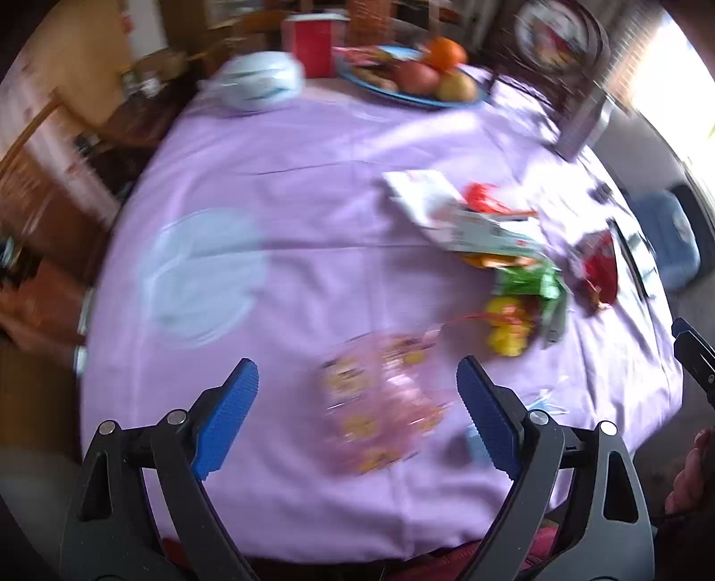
Any idea how far the surface at (448, 99) is from the surface at (412, 319)? Give it in centimetres. No need to be exact. Estimated: 43 cm.
Any idea how far the surface at (338, 448) is from the surface at (583, 202)? Give it in centimetres. No need to be exact. Estimated: 53 cm.
Any idea how far the surface at (355, 109) is from the surface at (532, 95)? Give it in centimetres. No need to be exact. Estimated: 45 cm.
From the camera, how far is the surface at (355, 109)? Give it in centimetres. No need to be exact. It's roughly 39 cm from the lens.
Need the camera-distance difference: the surface at (448, 99) minus the surface at (301, 245). Give it in centimetres. No need to be exact. That's about 14 cm.
Need the camera-distance difference: the surface at (532, 95) minus the surface at (338, 448). Give it in centimetres. No need to be exact. Looks like 24 cm.
